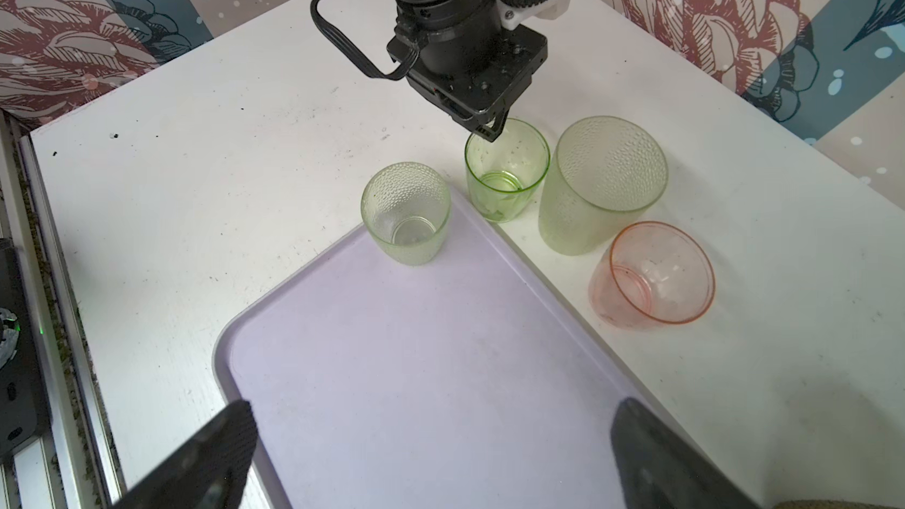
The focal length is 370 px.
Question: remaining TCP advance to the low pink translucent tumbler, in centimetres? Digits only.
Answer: 20.2

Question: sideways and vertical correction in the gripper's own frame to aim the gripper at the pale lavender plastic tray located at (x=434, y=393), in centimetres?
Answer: 0.2 right, 18.0 down

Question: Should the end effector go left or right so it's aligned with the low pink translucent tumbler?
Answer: right

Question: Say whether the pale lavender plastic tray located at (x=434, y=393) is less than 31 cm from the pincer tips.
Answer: yes

